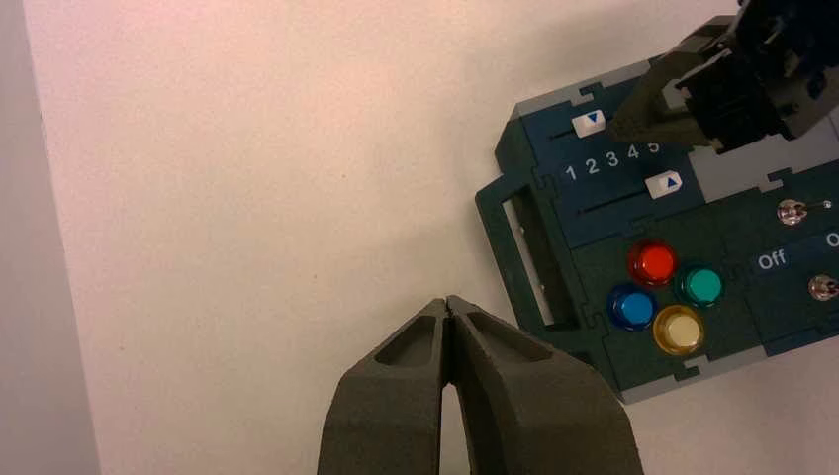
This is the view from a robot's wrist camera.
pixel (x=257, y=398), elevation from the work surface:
0.0cm
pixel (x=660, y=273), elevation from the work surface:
9.5cm
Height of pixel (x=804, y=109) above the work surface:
22.0cm
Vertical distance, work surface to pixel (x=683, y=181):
8.6cm
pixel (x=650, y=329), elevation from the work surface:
8.7cm
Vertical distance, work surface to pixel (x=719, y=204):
8.6cm
